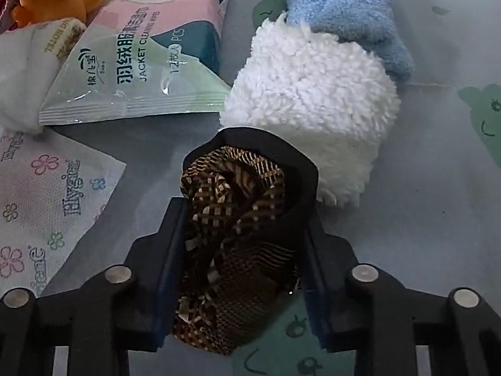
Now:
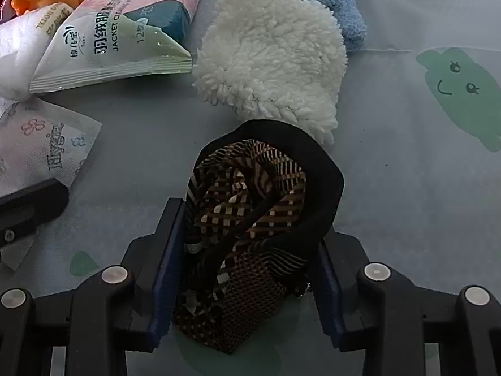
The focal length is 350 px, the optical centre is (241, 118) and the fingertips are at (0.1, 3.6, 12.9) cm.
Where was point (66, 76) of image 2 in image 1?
[83, 108]
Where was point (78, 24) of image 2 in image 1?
[95, 46]
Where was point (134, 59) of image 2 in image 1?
[167, 93]
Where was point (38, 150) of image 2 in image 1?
[52, 193]
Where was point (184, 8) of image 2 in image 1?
[215, 30]
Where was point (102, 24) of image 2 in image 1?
[125, 48]
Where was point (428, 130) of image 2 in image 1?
[477, 175]
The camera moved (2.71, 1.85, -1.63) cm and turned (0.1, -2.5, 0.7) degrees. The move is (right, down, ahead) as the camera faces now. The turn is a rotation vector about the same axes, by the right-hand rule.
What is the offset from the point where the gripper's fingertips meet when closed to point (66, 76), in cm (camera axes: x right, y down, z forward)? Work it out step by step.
Match in image 1: (83, 108)
Lens distortion: too large to triangulate
Estimated depth ~ 17.0 cm
Right of the camera ~ -9.4 cm
Down from the camera ~ -2.2 cm
Offset = (right, down, depth) - fingertips = (-9.4, -2.2, 17.0) - (0.1, 3.6, 12.9) = (-9.5, -5.8, 4.1) cm
Between the fingers? no
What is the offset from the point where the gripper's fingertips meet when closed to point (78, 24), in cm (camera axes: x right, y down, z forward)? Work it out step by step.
Match in image 1: (95, 46)
Lens distortion: too large to triangulate
Estimated depth ~ 17.2 cm
Right of the camera ~ -8.9 cm
Down from the camera ~ -5.2 cm
Offset = (right, down, depth) - fingertips = (-8.9, -5.2, 17.2) - (0.1, 3.6, 12.9) = (-9.0, -8.8, 4.3) cm
Between the fingers? no
